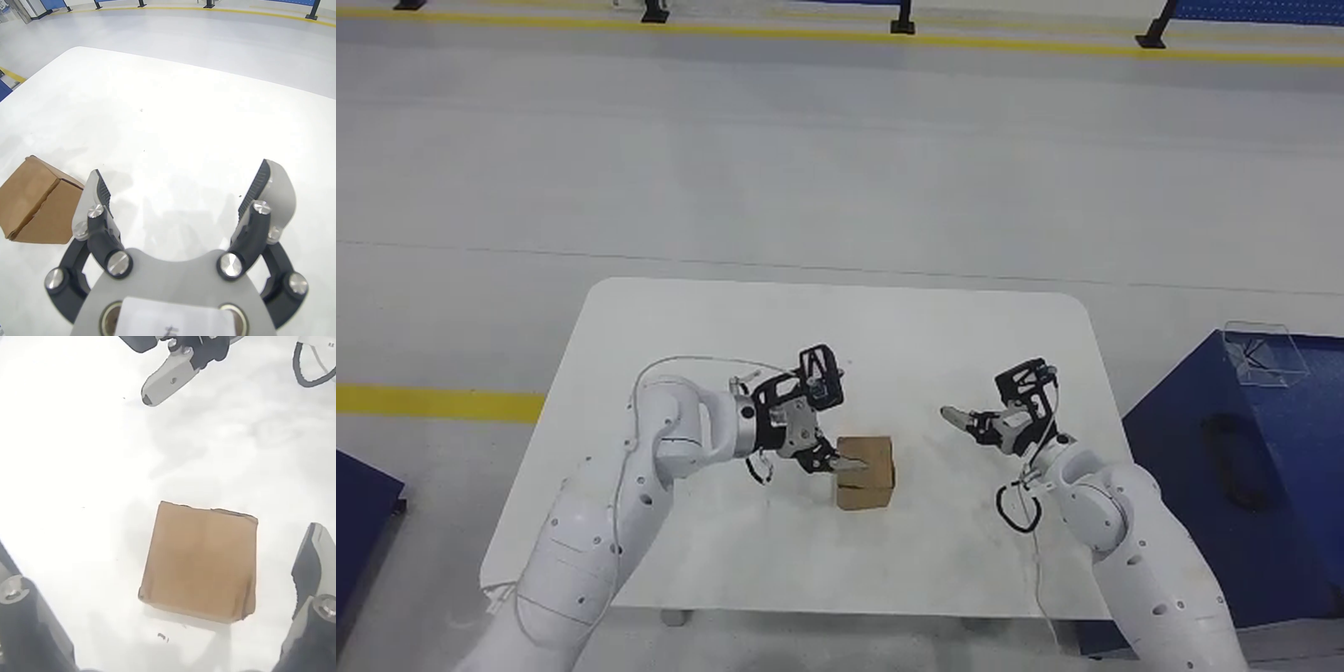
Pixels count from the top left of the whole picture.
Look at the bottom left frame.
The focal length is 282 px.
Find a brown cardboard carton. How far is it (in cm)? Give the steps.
Location: (200, 562)
Edge pixels: (193, 616), (216, 509)
Size in the image = sqrt((216 - 193)**2 + (616 - 509)**2) = 109 px
Real size ~ 8.3 cm
Depth = focal length * real size / size in the image = 282 * 8.3 / 109 = 21.5 cm
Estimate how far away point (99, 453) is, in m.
0.358
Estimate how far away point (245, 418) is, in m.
0.367
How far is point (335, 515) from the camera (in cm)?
30.7
